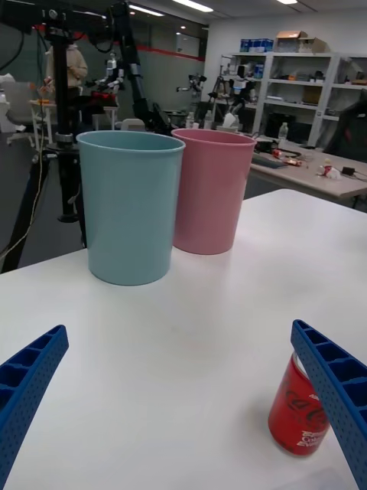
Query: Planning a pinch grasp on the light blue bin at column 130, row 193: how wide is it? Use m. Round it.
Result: roughly 0.14 meters
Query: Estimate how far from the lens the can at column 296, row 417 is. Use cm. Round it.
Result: roughly 27 centimeters
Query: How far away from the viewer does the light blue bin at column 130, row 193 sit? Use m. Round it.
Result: roughly 0.42 meters
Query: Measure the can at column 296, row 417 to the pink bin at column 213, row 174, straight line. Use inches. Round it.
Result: roughly 15 inches
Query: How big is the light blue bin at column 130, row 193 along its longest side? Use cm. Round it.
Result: roughly 27 centimeters
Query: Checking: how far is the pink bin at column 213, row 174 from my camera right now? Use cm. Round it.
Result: roughly 53 centimeters
